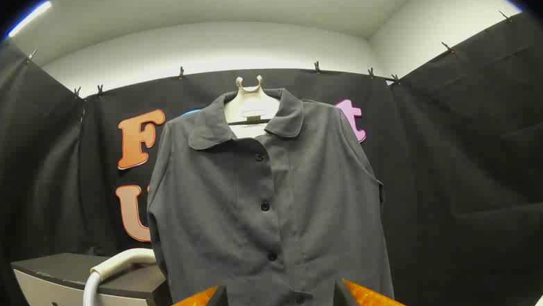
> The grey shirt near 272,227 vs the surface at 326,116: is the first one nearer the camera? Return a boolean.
true
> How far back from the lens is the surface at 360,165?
~0.43 m
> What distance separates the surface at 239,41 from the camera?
~1.57 m
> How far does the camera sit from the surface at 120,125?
~1.11 m
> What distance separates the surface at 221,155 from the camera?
~0.44 m
